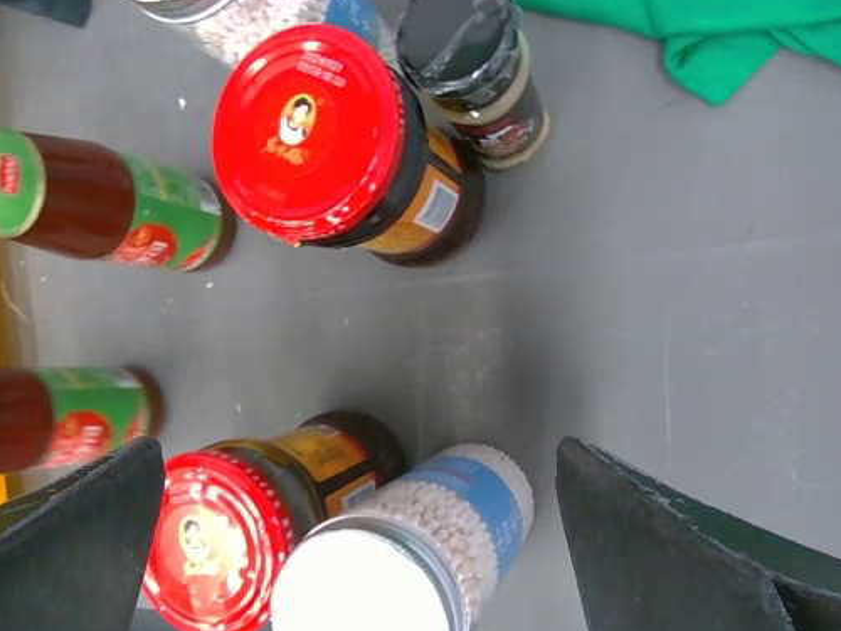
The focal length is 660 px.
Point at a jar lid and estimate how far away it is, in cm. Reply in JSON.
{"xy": [310, 120], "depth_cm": 20.2}
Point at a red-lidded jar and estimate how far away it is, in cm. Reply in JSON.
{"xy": [243, 498], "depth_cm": 21.7}
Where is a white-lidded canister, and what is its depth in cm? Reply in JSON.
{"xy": [380, 598], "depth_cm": 18.6}
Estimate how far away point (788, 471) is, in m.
0.276
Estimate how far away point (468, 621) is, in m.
0.195
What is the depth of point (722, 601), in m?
0.076
